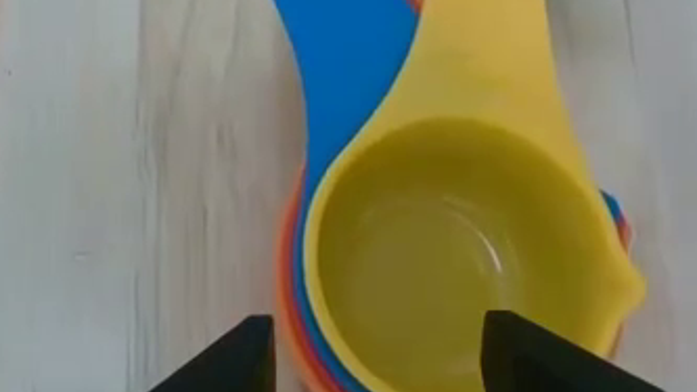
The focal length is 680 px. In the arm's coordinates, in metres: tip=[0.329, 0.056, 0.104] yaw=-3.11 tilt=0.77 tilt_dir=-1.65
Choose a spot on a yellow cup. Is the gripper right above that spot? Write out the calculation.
Yellow cup: at (461, 229)
Going straight down, the gripper lands at: (347, 384)
Error right in the image ≈ 0.031 m
Error up in the image ≈ 0.041 m
Image right, in the arm's axes = (cos(yaw), sin(yaw)) = (cos(-3.11), sin(-3.11)) = (-1.000, -0.032)
Image up, in the arm's axes = (-sin(yaw), cos(yaw)) = (0.032, -1.000)
Move = error right × image right + error up × image up = 0.031 × (-1.000, -0.032) + 0.041 × (0.032, -1.000) = (-0.030, -0.042) m
Goal = tip + move = (0.329, 0.056) + (-0.030, -0.042) = (0.299, 0.014) m
Length of the move = √((-0.030)² + (-0.042)²) = 0.052 m
Lined up (within 0.02 m)? 0.052 ≥ 0.02, so no
